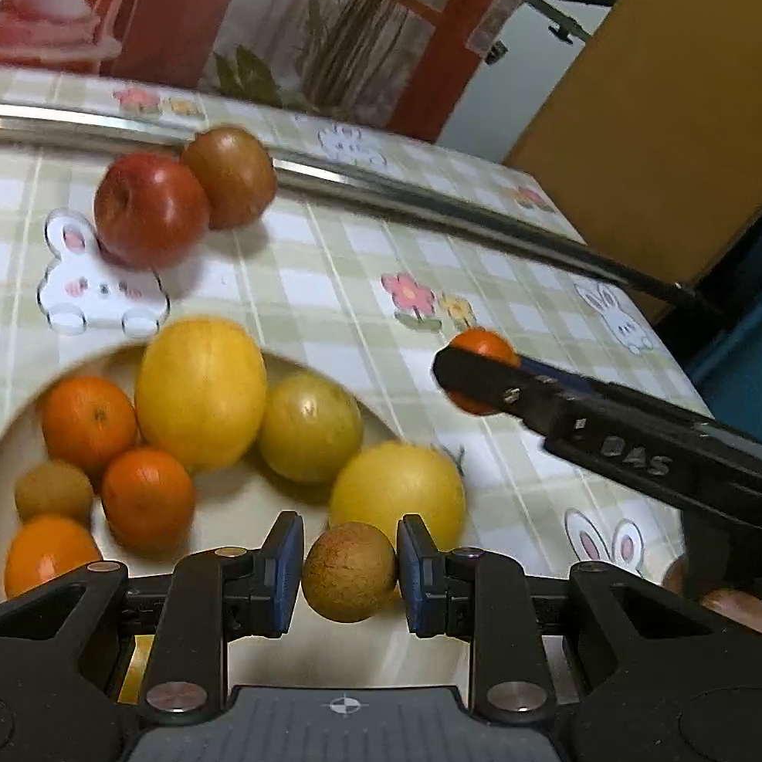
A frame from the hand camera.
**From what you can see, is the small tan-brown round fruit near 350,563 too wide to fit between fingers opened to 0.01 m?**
Yes.

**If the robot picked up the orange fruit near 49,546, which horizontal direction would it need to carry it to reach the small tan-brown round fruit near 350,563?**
Right.

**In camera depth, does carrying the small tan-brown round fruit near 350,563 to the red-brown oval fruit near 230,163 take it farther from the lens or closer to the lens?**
Farther.

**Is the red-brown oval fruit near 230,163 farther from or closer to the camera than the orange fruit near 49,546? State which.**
Farther.

